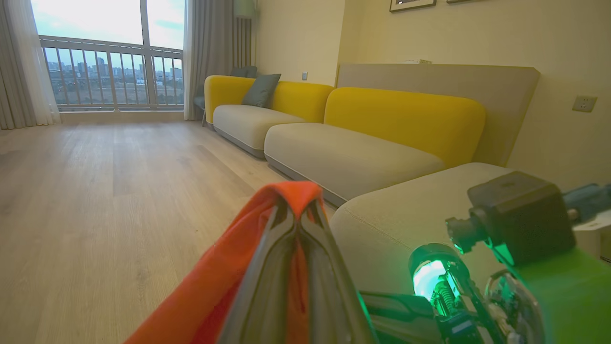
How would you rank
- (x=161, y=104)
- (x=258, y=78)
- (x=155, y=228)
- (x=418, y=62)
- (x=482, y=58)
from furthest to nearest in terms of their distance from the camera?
(x=161, y=104), (x=258, y=78), (x=418, y=62), (x=482, y=58), (x=155, y=228)

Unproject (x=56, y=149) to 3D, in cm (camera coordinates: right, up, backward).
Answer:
(-203.1, 12.5, -183.6)

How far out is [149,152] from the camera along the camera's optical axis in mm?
1981

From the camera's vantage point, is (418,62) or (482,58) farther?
(418,62)

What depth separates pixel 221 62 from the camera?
356.6 cm

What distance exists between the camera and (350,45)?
2.416 m

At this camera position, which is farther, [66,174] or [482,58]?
[482,58]

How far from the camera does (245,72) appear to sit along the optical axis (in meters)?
3.468

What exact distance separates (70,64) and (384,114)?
3.700 metres

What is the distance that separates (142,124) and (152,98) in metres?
0.728

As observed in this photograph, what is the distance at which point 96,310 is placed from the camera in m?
0.648

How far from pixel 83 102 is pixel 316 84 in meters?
3.039

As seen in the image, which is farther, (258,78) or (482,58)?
(258,78)

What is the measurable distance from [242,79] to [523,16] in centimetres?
263.8

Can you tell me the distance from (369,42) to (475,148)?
5.183 ft

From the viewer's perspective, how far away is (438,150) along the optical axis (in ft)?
4.517

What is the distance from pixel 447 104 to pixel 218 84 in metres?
2.454

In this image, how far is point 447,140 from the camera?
1.342m

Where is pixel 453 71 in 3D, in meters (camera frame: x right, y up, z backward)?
(1.001, 0.620, -1.520)

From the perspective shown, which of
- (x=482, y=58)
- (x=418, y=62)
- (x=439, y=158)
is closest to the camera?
(x=439, y=158)

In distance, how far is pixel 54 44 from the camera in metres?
2.590

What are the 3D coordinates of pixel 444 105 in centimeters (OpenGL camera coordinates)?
(83.0, 34.8, -135.0)

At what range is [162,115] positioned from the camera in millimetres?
3301
